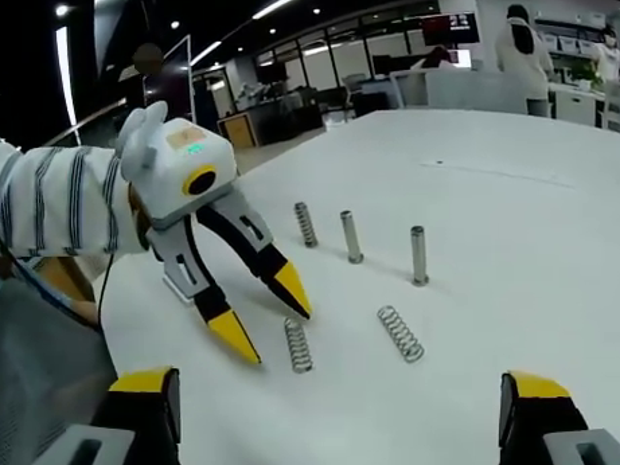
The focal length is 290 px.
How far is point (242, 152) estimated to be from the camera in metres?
4.79

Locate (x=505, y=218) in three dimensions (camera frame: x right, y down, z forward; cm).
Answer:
(24.0, -2.2, 29.4)

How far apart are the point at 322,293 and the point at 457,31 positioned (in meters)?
3.58

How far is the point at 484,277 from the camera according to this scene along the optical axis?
0.23m

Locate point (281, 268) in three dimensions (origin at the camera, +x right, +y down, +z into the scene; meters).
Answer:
(-0.023, 0.029, 0.234)

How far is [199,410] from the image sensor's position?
18.9 centimetres

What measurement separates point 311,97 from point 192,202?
5540 mm

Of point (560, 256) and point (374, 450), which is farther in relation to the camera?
point (560, 256)

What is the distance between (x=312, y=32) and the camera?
4.78 m

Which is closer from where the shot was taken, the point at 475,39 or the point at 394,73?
the point at 394,73

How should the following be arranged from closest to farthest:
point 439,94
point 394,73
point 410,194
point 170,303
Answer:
point 170,303 < point 410,194 < point 439,94 < point 394,73

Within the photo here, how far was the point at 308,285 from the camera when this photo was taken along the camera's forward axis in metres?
0.29

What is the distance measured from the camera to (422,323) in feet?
0.69

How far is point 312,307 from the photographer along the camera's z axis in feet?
0.86

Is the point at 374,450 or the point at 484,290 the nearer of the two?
the point at 374,450

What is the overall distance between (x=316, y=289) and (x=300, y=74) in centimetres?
607.7

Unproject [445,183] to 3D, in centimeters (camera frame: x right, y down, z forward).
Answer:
(21.2, -8.1, 40.9)

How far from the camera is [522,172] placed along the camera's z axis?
384 millimetres

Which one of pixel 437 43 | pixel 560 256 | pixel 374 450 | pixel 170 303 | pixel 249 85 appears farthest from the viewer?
pixel 249 85

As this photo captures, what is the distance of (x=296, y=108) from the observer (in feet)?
16.16

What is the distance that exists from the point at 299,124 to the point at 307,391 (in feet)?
16.96

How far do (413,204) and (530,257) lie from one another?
18.2 centimetres

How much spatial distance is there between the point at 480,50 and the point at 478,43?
3.50 inches
